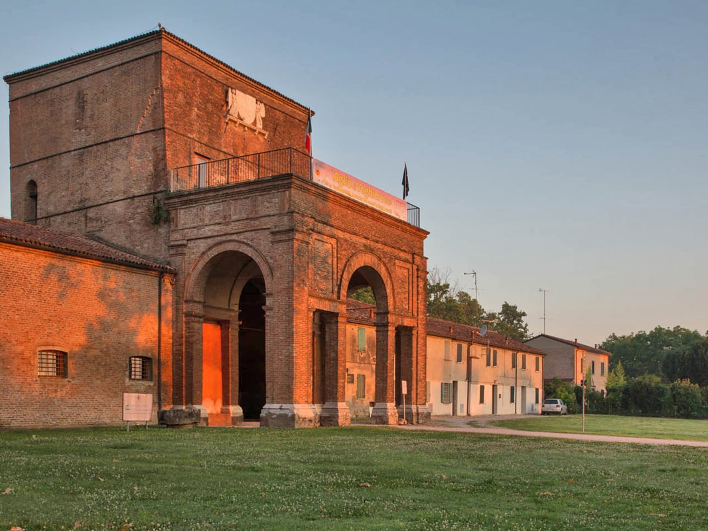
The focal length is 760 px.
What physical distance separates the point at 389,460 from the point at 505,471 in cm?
231

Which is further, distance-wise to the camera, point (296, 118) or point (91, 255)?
point (296, 118)

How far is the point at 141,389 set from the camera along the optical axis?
24622 mm

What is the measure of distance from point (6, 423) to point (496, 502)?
50.6 ft

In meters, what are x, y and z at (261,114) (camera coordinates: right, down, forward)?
(-3.82, -6.25, 31.73)

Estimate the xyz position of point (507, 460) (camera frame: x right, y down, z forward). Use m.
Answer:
(2.97, 3.79, 14.78)

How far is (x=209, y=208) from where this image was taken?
25.9 m

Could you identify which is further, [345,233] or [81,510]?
[345,233]

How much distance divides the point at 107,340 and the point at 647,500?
57.8ft

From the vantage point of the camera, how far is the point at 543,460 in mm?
15085

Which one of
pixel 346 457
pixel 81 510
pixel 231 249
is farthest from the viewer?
pixel 231 249

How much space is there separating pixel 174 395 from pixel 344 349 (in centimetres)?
589

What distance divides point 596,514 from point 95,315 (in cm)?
1786

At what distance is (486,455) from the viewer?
1584 centimetres

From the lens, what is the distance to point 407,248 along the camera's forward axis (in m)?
30.9

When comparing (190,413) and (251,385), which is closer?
(190,413)

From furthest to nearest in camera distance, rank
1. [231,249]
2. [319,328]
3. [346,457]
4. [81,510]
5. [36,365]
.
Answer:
[319,328] → [231,249] → [36,365] → [346,457] → [81,510]

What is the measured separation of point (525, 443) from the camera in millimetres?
20043

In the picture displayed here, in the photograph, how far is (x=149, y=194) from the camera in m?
26.9

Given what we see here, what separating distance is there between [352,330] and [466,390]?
14581mm

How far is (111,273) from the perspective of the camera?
23915mm

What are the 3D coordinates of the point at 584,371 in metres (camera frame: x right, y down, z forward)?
(21.22, 9.72, 69.94)

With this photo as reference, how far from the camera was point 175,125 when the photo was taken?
27413 millimetres
